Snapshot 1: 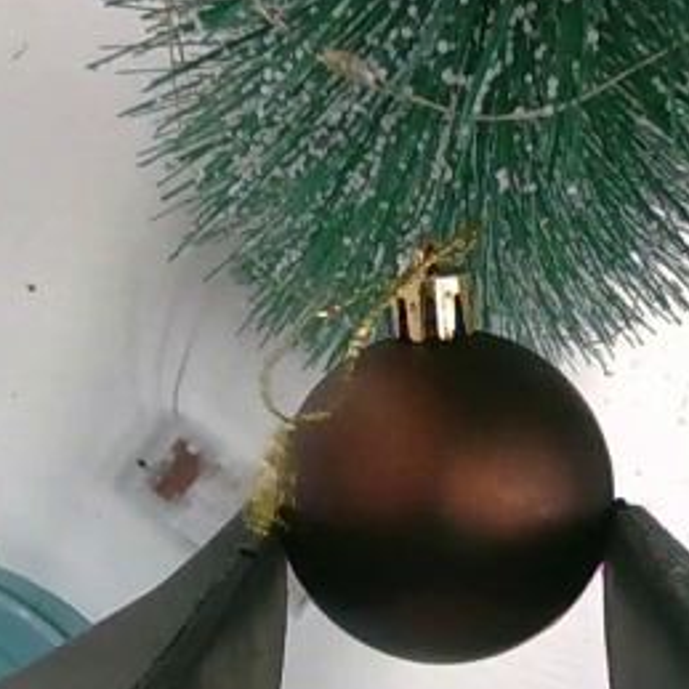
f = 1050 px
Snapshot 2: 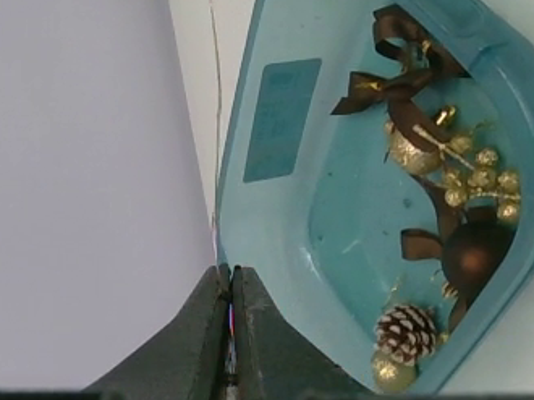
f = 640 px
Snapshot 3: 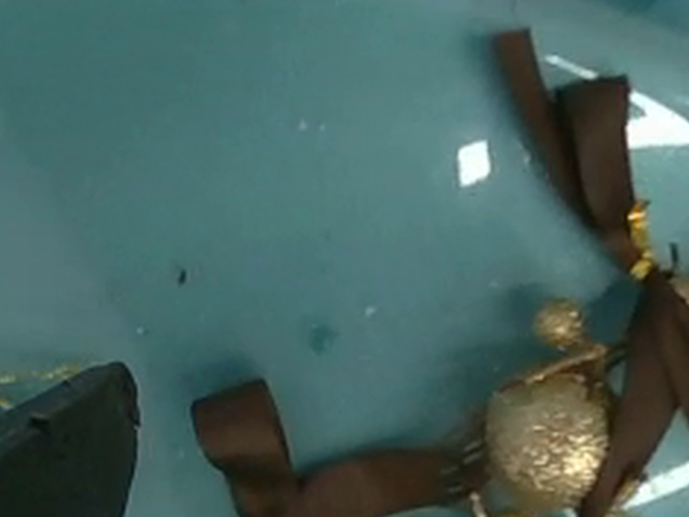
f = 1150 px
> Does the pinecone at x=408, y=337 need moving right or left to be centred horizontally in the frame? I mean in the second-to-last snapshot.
left
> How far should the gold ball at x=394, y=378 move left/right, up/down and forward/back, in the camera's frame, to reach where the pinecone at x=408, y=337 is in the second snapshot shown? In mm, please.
right: 1 millimetre; up: 40 millimetres; back: 39 millimetres
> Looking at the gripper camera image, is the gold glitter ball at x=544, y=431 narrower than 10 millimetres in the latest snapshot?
no
